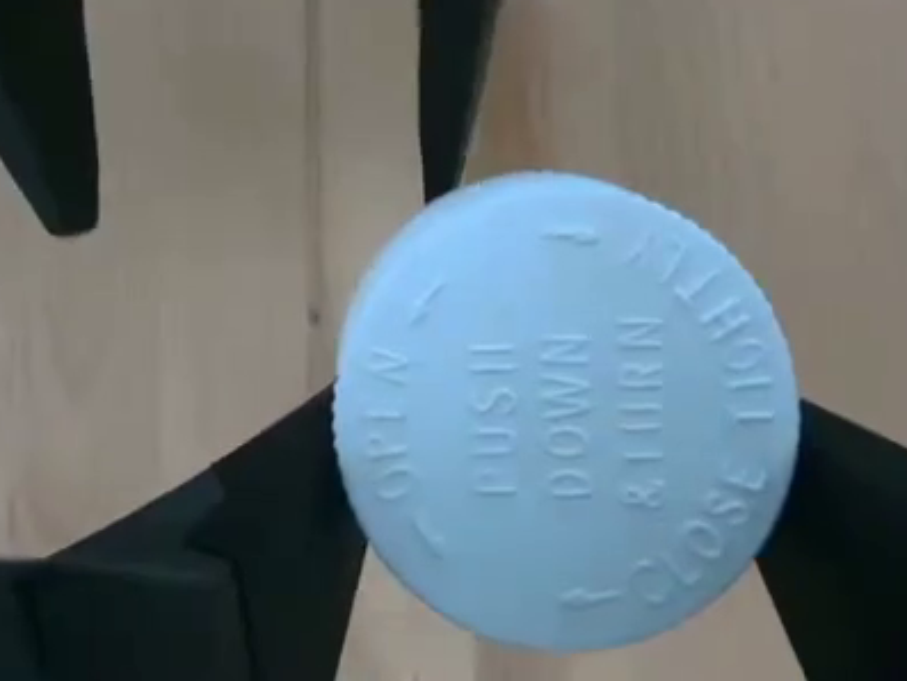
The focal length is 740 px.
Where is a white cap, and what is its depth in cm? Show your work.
Pixel: (567, 401)
Endpoints: (351, 310), (772, 521)
Size in the image = √((772 − 351)² + (521 − 310)²) = 471 px
True size ≈ 5.2 cm
Depth = focal length × true size ÷ size in the image = 740 × 5.2 ÷ 471 = 8.2 cm
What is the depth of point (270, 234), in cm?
22.2
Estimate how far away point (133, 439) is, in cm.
22.0
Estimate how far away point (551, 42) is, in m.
0.221
